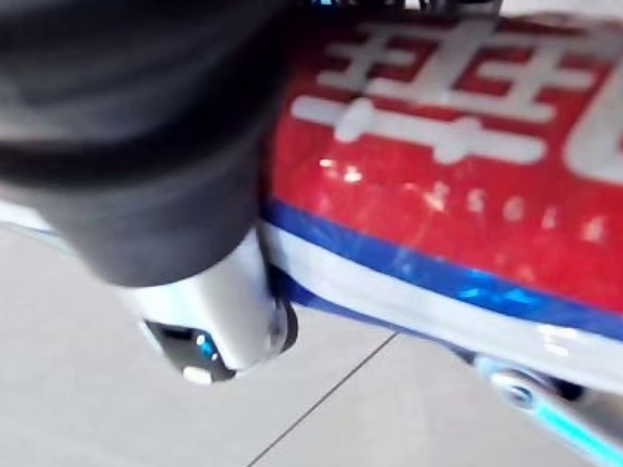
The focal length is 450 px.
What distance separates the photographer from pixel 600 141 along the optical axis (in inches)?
2.37

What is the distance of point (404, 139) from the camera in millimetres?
77

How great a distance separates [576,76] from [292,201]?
0.150ft

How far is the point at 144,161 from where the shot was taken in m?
0.06

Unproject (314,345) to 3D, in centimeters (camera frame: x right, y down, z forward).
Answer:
(0.4, 18.1, 74.1)

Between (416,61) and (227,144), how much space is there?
0.03 metres

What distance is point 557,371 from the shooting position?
6.9 centimetres

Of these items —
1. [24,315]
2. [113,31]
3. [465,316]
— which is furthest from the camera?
[24,315]

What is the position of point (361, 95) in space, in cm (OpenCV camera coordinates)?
(0.9, -2.4, 7.6)

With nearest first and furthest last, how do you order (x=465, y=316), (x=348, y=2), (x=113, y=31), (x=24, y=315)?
(x=113, y=31)
(x=465, y=316)
(x=348, y=2)
(x=24, y=315)

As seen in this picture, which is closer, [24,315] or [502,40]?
[502,40]

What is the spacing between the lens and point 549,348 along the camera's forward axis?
0.07 meters

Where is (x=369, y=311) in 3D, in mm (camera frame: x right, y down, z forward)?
(10, 14, 81)

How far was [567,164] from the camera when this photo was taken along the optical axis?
63mm

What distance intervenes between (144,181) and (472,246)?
4.8 cm

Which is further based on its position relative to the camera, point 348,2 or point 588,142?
point 348,2

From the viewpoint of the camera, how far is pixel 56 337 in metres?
0.78

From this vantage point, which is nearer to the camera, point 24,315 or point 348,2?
point 348,2

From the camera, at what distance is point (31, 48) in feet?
0.15

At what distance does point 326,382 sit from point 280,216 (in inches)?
30.19

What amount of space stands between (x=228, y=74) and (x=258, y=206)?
0.02 metres

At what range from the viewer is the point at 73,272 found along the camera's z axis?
67.5 centimetres

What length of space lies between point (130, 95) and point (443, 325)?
5.7 centimetres
